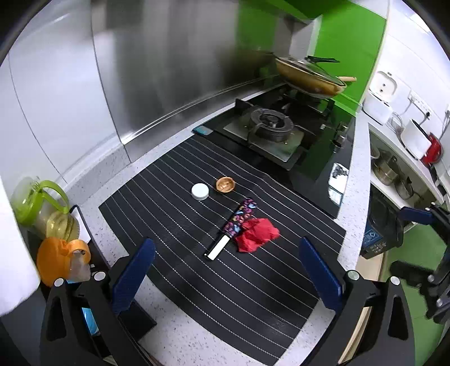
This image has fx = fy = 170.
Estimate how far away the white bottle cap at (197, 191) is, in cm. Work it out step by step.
Physical size ≈ 3.3 cm
Opposite edges: (191, 191), (208, 191)
Apparent size = 208 − 191 = 17 px
Depth = focal length × physical size ÷ apparent size = 170 × 3.3 ÷ 17 = 33.0 cm
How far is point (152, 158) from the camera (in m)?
0.383
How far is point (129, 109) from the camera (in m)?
0.294
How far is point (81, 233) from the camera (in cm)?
24.6
